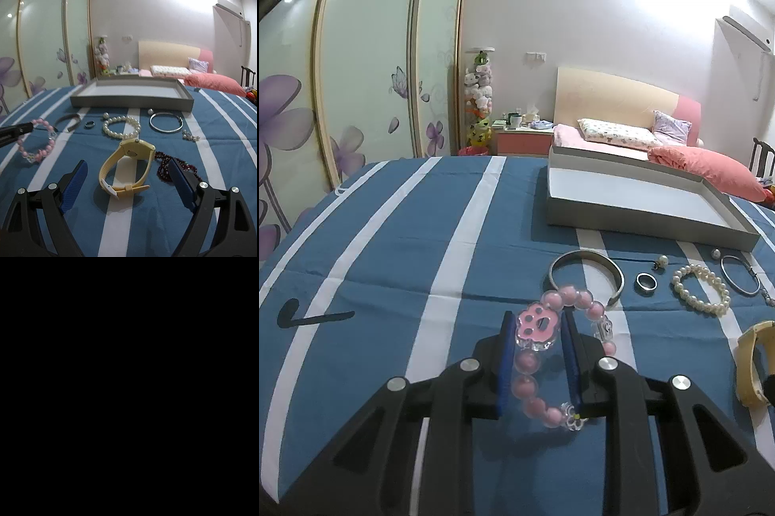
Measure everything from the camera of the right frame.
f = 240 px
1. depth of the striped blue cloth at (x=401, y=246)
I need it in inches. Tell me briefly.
Depth: 9.4 in.
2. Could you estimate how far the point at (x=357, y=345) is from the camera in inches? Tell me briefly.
I'd estimate 5.9 in.
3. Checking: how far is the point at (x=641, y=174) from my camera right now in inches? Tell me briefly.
Approximately 15.2 in.
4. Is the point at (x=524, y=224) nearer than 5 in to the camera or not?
no
